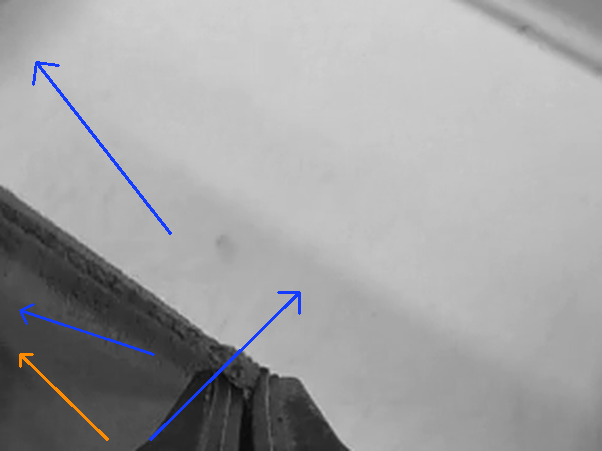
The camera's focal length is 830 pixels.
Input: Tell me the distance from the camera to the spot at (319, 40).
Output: roughly 622 millimeters
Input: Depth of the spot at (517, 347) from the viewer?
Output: roughly 527 millimeters
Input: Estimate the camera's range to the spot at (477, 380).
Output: roughly 517 millimeters
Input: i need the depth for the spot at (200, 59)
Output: roughly 613 millimeters
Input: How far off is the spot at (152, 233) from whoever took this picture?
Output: roughly 555 millimeters
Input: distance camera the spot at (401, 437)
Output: roughly 502 millimeters
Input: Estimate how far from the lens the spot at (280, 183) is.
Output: roughly 573 millimeters
